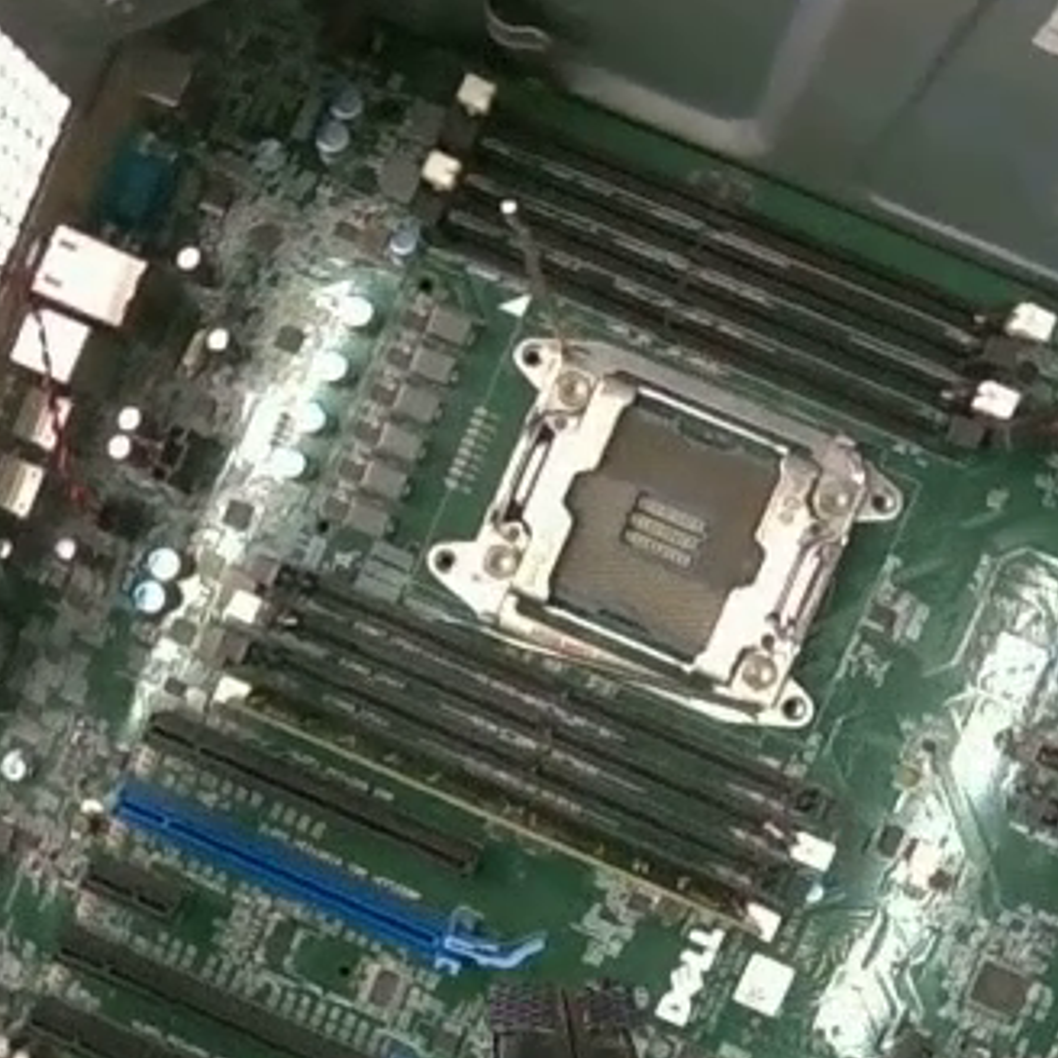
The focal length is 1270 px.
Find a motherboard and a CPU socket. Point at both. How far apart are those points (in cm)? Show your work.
Motherboard: pixel (543, 569), depth ~ 31.7 cm
CPU socket: pixel (659, 543), depth ~ 31.9 cm
Gap across the image ~ 3.0 cm
Depth gap = 31.9 - 31.7 = 0.2 cm
Distance = sqrt(gap across the image**2 + depth gap**2) = sqrt(3.0**2 + 0.2**2) = 3.0 cm
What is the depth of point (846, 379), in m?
0.317
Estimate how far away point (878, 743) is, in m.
0.318
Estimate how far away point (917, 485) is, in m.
0.317
